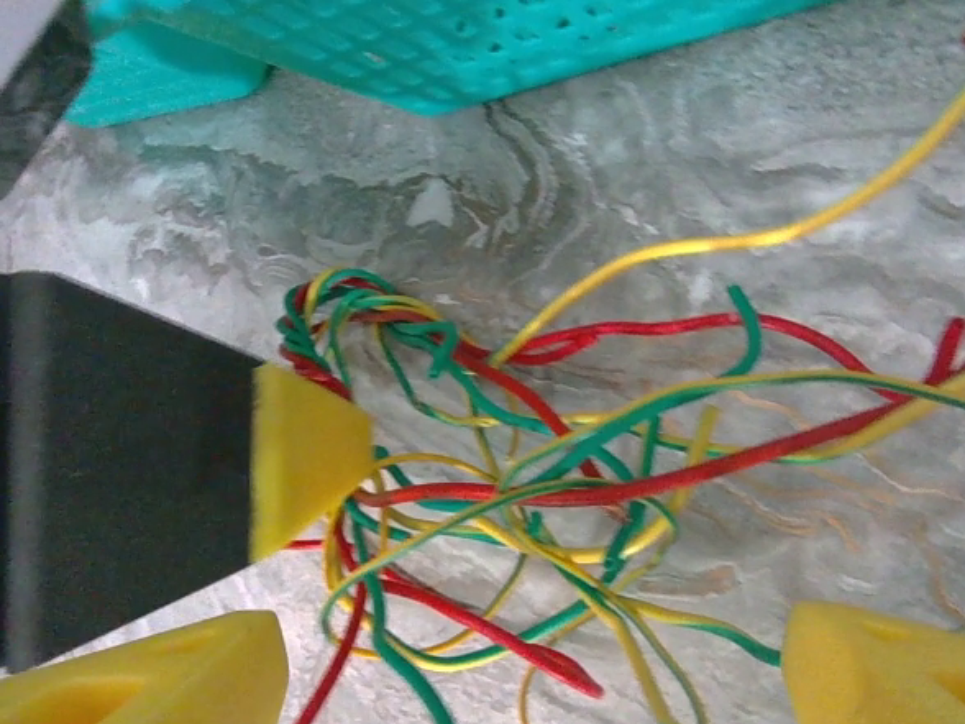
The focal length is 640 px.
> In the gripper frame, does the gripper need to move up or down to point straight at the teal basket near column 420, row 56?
up
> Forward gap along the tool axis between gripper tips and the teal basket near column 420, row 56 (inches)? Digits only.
5.2
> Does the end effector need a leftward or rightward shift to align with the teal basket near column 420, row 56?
left
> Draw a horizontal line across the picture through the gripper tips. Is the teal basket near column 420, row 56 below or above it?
above
